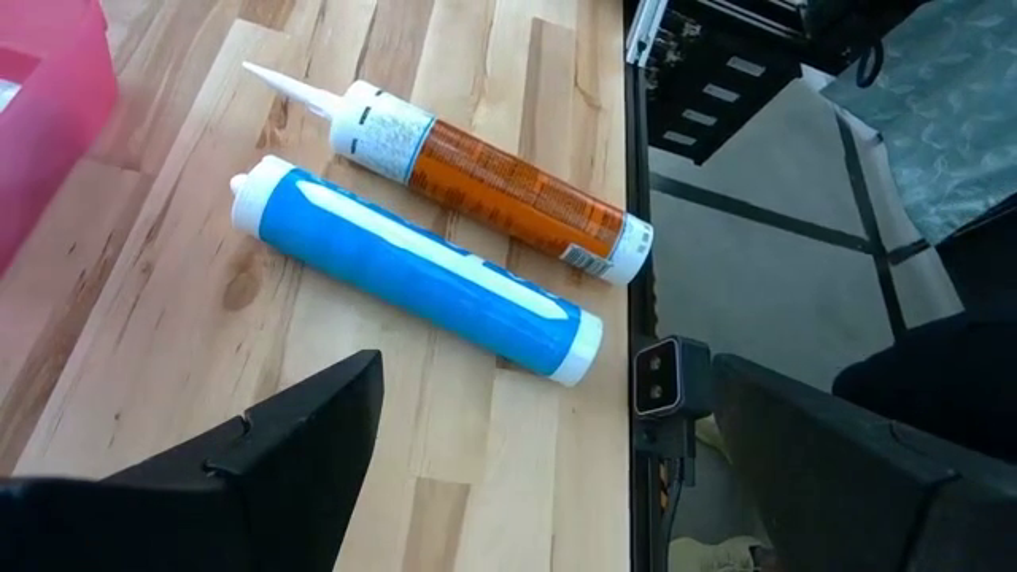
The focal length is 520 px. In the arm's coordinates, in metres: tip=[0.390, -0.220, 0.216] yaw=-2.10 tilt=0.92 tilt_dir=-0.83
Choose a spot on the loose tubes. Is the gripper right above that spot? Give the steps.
Loose tubes: pixel (417, 274)
Going straight down, the gripper lands at: (396, 503)
Error right in the image ≈ -0.009 m, after correcting for the viewing angle (in raw pixels, the point is right of the landing spot)
Error up in the image ≈ 0.115 m
Image right, in the arm's axes = (cos(yaw), sin(yaw)) = (cos(-2.10), sin(-2.10)) = (-0.505, -0.863)
Image up, in the arm's axes = (-sin(yaw), cos(yaw)) = (0.863, -0.505)
Move = error right × image right + error up × image up = -0.009 × (-0.505, -0.863) + 0.115 × (0.863, -0.505) = (0.104, -0.050) m
Target = tip + move = (0.390, -0.220) + (0.104, -0.050) = (0.494, -0.270) m
Distance to move = √(0.104² + (-0.050)²) = 0.115 m
Lined up (within 0.02 m)? 0.115 ≥ 0.02, so no
